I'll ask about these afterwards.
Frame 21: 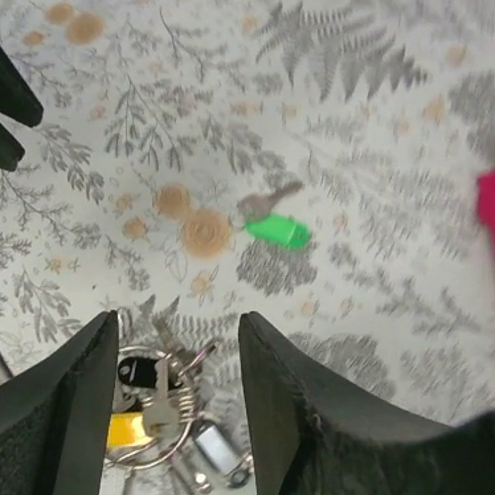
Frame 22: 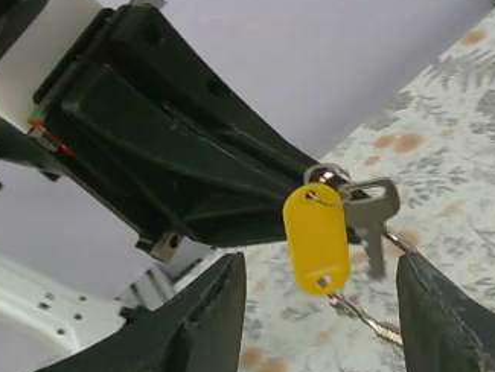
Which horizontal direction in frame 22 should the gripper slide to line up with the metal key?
Right.
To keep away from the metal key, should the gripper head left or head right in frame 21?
Right.
